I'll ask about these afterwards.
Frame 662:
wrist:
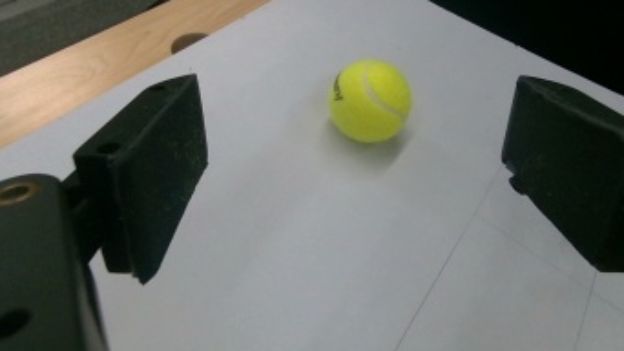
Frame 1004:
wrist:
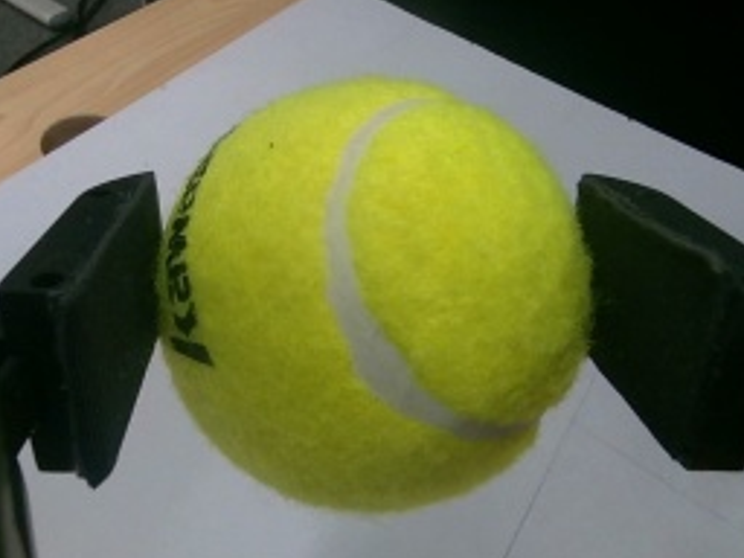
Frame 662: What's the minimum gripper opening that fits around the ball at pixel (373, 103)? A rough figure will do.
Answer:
6 cm
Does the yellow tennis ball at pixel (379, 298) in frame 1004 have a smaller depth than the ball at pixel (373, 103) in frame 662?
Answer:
Yes
